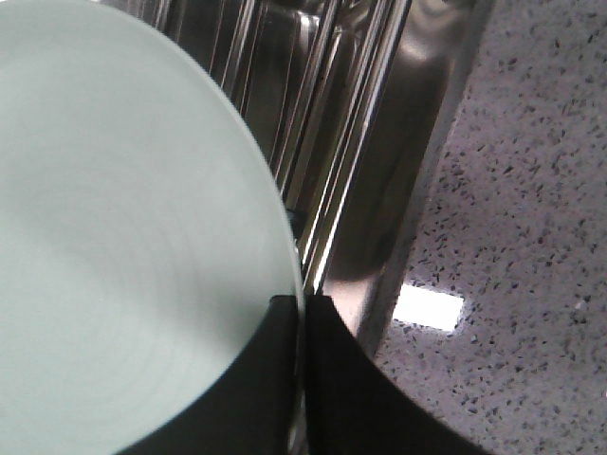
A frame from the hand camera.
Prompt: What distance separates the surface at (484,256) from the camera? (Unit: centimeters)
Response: That's 16 cm.

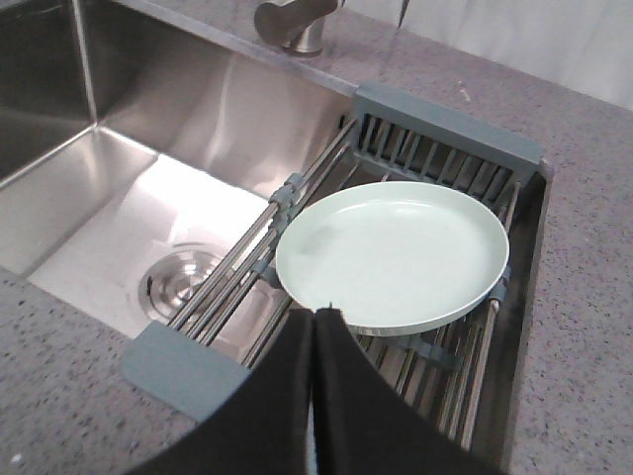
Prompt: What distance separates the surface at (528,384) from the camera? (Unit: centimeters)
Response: That's 29 cm.

